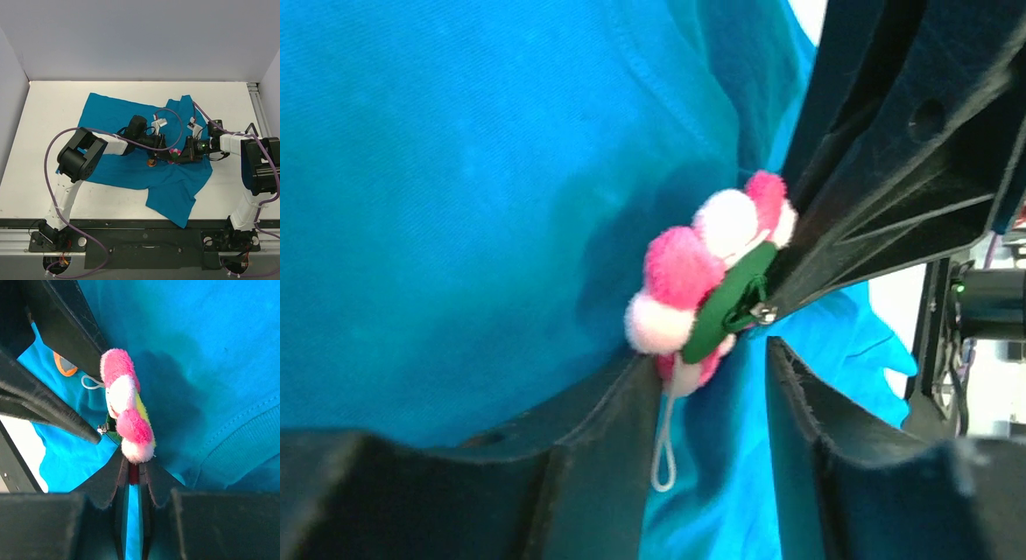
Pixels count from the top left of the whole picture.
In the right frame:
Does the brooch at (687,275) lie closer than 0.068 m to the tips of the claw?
yes
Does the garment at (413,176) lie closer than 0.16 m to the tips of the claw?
yes
